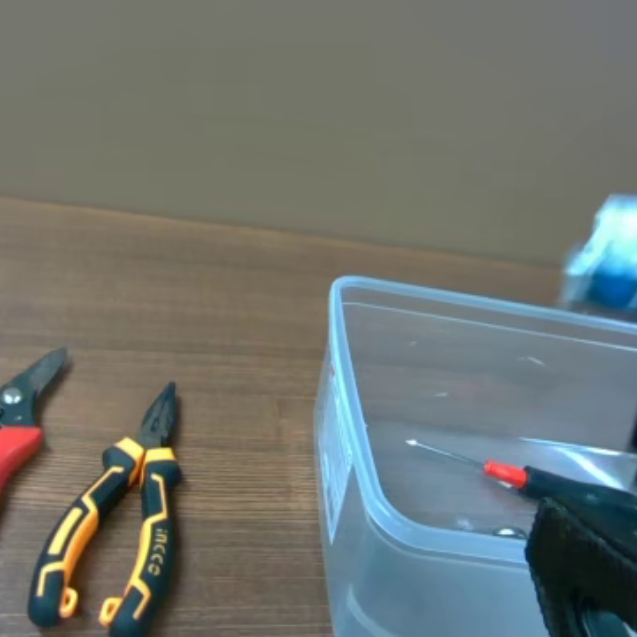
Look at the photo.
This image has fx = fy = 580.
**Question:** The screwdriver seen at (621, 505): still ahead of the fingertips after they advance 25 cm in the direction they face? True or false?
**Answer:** False.

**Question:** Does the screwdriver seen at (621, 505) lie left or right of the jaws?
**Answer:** right

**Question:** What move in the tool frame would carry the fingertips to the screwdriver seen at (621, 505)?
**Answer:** Right 21.3 cm, down 17.4 cm, forward 18.4 cm.

